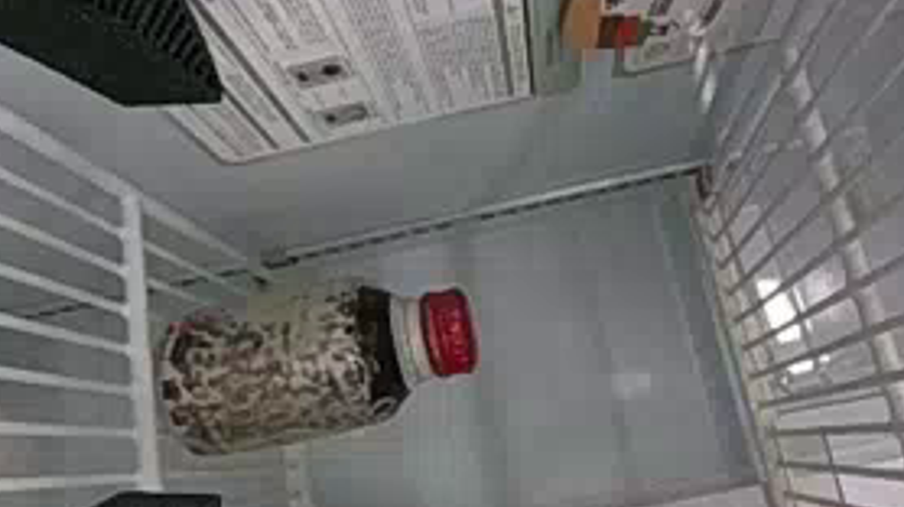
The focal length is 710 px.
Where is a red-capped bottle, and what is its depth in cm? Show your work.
Location: (284, 375)
Edge pixels: (160, 394), (472, 329)
Span in pixels = sqrt((472 - 160)^2 + (394 - 329)^2) = 319 px
True span: about 12.9 cm
Depth = focal length * true span / span in pixels = 710 * 12.9 / 319 = 28.7 cm
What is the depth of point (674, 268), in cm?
45.0
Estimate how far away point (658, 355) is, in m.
0.442
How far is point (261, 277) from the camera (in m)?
0.443
